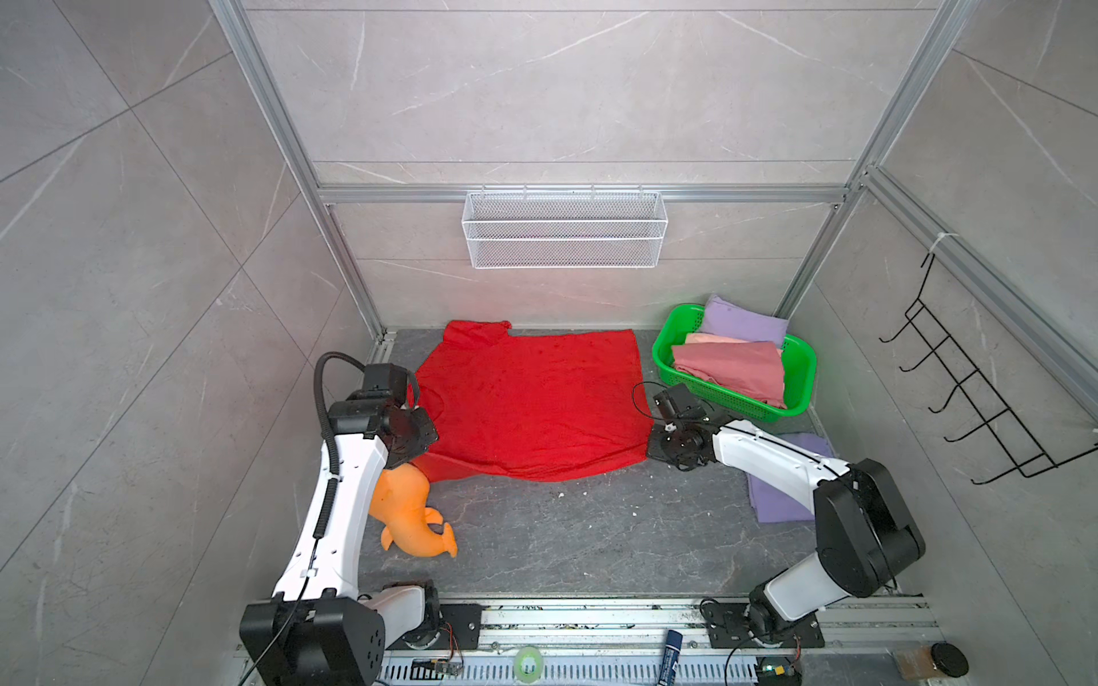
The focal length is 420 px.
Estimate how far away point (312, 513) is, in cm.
44.1
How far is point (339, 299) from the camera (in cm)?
106.6
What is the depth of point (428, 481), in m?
0.870
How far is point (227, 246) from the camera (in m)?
0.705
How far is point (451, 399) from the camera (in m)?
1.072
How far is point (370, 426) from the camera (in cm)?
51.1
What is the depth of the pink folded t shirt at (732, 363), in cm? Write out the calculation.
Opposite edges: (728, 391), (737, 335)
Actual size ≈ 14.9 cm
Size in pixels = sqrt((737 - 728)^2 + (391 - 335)^2) = 57 px
Distance = focal length * actual size / size in pixels = 420 * 14.9 / 57 = 109.8 cm
